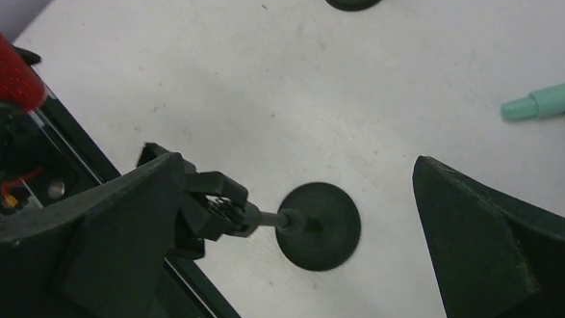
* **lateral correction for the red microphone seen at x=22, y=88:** left
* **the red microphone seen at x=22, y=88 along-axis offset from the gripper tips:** 12.4 cm
